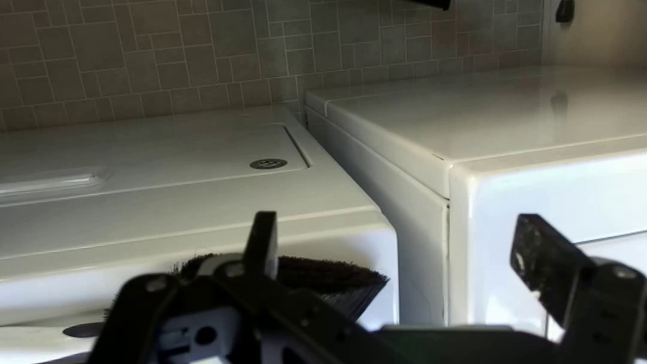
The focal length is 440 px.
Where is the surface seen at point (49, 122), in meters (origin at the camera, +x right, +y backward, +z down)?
(-0.735, -1.156, -0.159)

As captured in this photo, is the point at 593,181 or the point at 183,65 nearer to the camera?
the point at 593,181

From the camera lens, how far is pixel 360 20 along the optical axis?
1237 millimetres

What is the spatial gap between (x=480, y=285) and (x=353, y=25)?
99.6 cm

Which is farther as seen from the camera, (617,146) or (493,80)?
(493,80)

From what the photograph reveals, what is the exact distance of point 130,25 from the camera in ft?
3.73

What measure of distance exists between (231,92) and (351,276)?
97.2 cm

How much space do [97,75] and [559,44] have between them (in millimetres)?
1297

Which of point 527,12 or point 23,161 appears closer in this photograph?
point 23,161

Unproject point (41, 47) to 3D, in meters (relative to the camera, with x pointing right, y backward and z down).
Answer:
(-0.726, -1.109, -0.346)

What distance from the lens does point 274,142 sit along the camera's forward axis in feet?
2.39

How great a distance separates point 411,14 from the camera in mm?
1257

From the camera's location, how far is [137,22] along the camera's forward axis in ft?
3.73

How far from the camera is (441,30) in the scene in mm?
1284

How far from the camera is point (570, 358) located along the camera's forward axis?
7.8 cm

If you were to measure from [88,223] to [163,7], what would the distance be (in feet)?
2.94

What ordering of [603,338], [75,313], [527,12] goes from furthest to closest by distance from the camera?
[527,12] > [75,313] > [603,338]

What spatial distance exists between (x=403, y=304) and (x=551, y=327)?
162mm

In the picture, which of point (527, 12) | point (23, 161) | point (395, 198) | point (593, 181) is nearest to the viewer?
point (593, 181)

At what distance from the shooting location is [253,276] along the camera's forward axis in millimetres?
113

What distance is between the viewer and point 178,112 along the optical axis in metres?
1.21

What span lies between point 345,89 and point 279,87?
0.20 meters

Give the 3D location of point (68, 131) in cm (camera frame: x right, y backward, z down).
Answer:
(-61.8, -104.6, -12.2)
